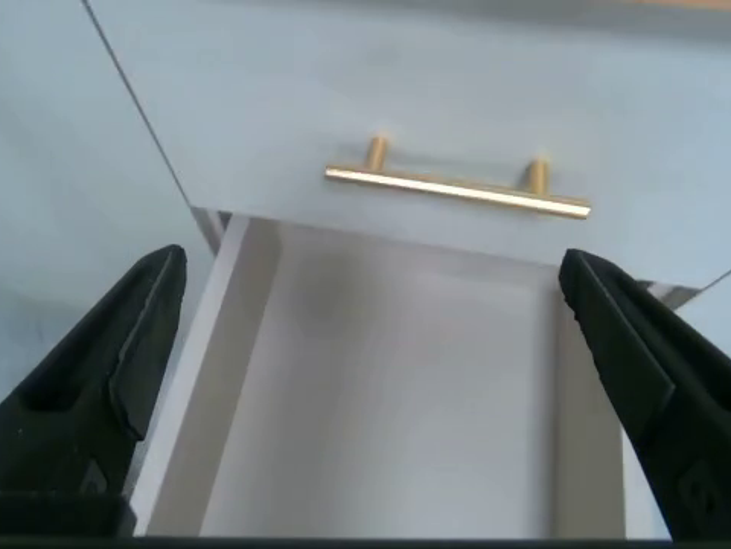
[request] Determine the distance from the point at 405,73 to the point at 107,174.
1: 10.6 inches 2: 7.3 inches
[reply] 1
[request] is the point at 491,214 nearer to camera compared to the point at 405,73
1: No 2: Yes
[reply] 1
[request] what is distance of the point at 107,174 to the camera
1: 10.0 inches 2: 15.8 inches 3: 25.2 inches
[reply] 2
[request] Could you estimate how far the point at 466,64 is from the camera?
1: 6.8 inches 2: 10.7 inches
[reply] 2
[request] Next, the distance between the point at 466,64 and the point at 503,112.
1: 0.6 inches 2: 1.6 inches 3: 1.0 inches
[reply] 2
